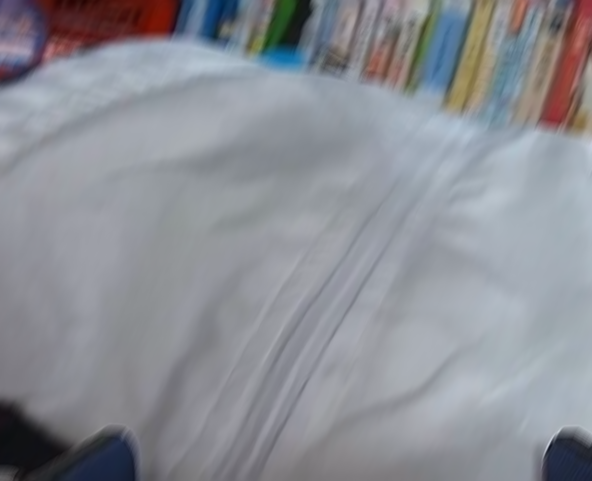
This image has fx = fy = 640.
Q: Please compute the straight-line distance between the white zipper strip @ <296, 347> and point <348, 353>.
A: 15 millimetres
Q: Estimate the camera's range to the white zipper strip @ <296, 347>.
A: 172 millimetres
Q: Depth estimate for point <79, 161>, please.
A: 217 millimetres
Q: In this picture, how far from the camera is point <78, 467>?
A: 101 millimetres
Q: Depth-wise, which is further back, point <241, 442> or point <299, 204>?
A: Point <299, 204>
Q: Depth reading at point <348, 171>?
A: 238 millimetres
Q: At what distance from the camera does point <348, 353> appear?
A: 172 millimetres
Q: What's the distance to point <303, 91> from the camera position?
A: 279 millimetres
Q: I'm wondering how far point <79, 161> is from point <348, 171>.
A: 98 millimetres
